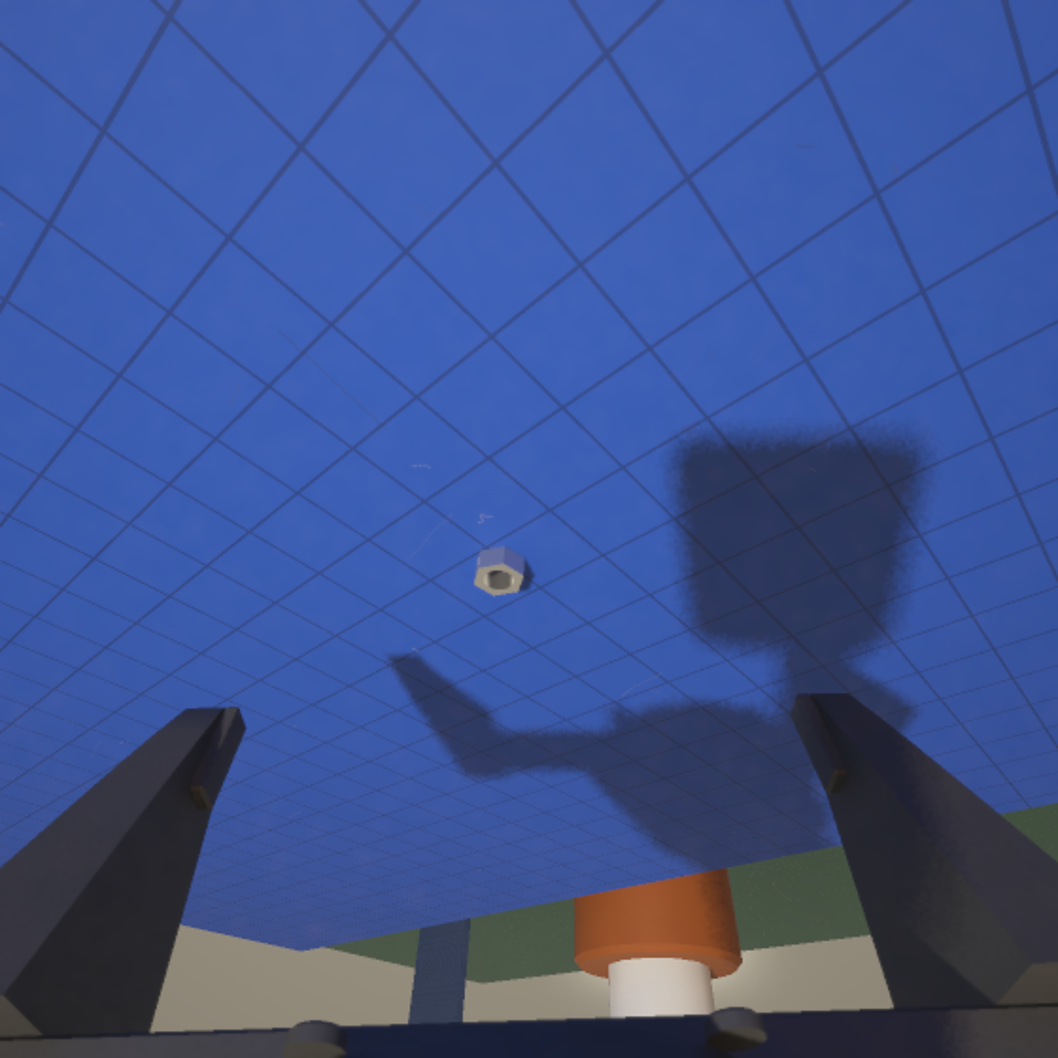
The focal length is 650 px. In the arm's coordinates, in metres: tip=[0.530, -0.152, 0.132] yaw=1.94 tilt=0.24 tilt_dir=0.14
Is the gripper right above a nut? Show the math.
Nut: pixel (499, 579)
Spot straight below the gripper: (528, 529)
Error right in the picture: about -0.006 m
Error up in the picture: about -0.014 m
Picture right, in the arm's axes = (cos(yaw), sin(yaw)) = (cos(1.94), sin(1.94)) = (-0.361, 0.933)
Picture up, in the arm's axes = (-sin(yaw), cos(yaw)) = (-0.933, -0.361)
Move = error right * picture right + error up * picture up = -0.006 * (-0.361, 0.933) + (-0.014) * (-0.933, -0.361) = (0.015, -0.001) m
Target = tip + move = (0.530, -0.152) + (0.015, -0.001) = (0.545, -0.153) m
Length of the move = sqrt(0.015^2 + (-0.001)^2) = 0.015 m
Lined up (within 0.02 m)? 0.015 < 0.02, so yes
